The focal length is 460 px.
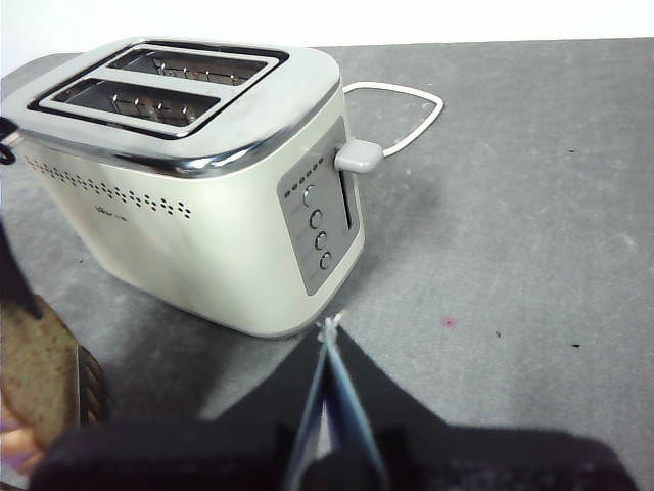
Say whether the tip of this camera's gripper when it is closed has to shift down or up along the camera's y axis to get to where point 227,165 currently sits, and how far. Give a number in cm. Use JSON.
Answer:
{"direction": "up", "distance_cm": 6.8}

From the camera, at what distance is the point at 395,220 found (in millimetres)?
449

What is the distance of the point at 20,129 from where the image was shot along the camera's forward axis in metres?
0.303

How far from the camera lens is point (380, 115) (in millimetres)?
592

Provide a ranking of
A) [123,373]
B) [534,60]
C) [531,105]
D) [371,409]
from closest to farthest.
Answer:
[371,409] → [123,373] → [531,105] → [534,60]

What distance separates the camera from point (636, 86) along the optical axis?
1.791 feet

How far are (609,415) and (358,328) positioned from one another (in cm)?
17.8

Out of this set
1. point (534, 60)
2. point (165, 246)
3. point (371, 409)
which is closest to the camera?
point (371, 409)

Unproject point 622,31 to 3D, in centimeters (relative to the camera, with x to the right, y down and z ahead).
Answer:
(39.2, -29.0, 62.8)

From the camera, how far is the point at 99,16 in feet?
2.798

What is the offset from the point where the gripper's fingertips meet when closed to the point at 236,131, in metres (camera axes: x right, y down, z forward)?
(-0.055, -0.088, 0.123)

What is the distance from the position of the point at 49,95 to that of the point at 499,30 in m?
0.599

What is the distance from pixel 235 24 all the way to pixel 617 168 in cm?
63.5

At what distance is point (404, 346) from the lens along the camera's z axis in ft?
1.153

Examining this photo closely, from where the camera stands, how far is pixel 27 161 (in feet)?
1.109

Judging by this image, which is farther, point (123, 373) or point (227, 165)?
point (123, 373)

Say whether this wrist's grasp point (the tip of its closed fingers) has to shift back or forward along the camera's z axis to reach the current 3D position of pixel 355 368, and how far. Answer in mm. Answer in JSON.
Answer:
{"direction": "back", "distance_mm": 32}

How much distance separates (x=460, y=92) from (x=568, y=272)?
0.315 m

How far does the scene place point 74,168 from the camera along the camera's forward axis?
0.977 ft

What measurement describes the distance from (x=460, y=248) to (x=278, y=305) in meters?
0.180

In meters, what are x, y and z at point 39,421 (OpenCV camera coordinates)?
(-0.154, 0.093, 0.240)

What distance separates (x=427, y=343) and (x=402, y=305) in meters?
0.040

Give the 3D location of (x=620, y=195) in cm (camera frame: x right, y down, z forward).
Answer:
(26.3, -4.4, 42.7)

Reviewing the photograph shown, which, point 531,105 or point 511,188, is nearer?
point 511,188

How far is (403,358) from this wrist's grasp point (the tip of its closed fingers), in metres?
0.224

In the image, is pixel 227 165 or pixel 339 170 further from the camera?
pixel 339 170

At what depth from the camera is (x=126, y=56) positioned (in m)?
0.367
